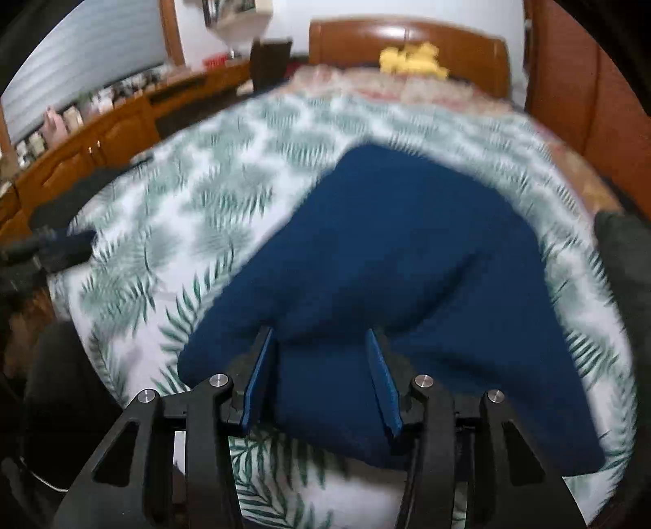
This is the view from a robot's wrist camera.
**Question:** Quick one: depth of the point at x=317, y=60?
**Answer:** The point at x=317, y=60 sits about 1.369 m away.

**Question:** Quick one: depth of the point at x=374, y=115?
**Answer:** The point at x=374, y=115 sits about 0.586 m away.

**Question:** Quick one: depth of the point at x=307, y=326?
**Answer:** The point at x=307, y=326 sits about 0.115 m away.

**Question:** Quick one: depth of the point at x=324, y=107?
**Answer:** The point at x=324, y=107 sits about 0.672 m away.

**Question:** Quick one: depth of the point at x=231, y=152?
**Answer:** The point at x=231, y=152 sits about 0.466 m away.

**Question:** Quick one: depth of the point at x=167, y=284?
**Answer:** The point at x=167, y=284 sits about 0.215 m away.

